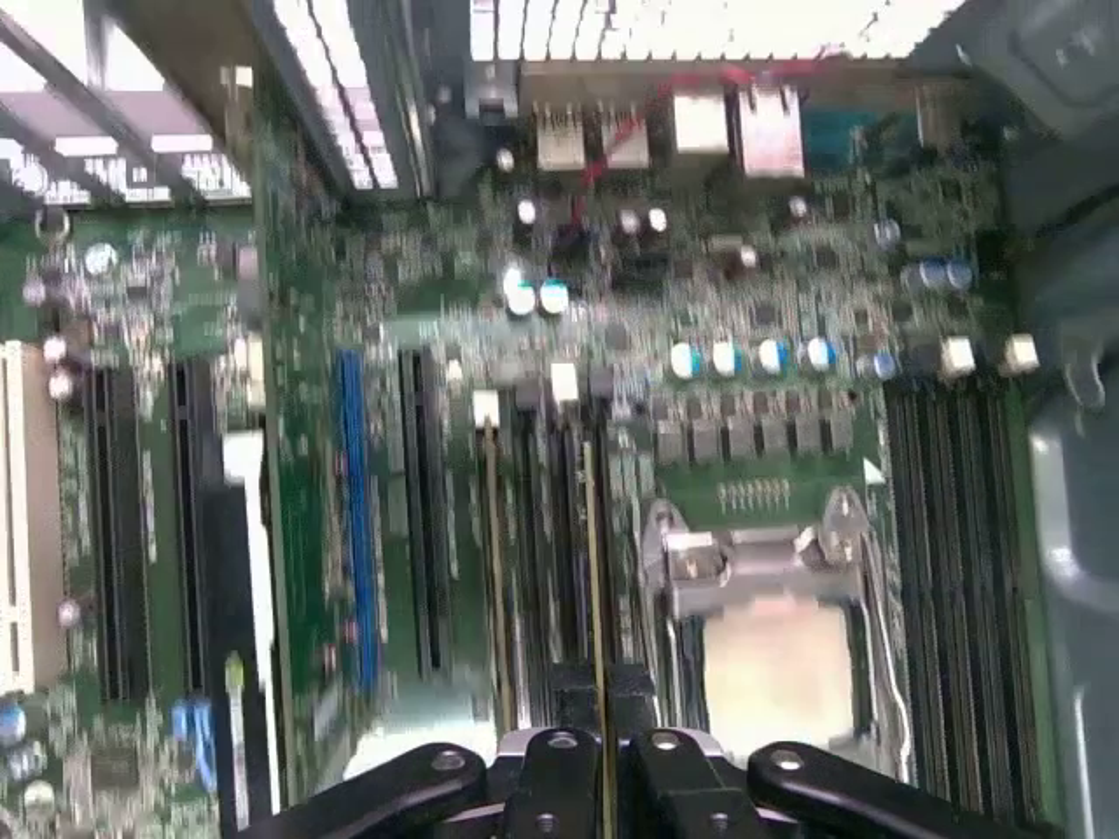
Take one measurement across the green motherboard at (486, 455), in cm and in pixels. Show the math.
Physical size ≈ 28.0 cm
Edges: (59, 464), (1020, 446)
Size in pixels = sqrt((1020 - 59)^2 + (464 - 446)^2) = 961 px
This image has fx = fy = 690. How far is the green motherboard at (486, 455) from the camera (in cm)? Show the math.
Depth = focal length * physical size / size in pixels = 690 * 28.0 / 961 = 20.1 cm
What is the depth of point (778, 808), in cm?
10.3
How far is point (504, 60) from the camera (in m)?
0.166
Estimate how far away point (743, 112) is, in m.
0.179
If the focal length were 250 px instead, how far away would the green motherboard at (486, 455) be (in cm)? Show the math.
Depth = focal length * physical size / size in pixels = 250 * 28.0 / 961 = 7.3 cm
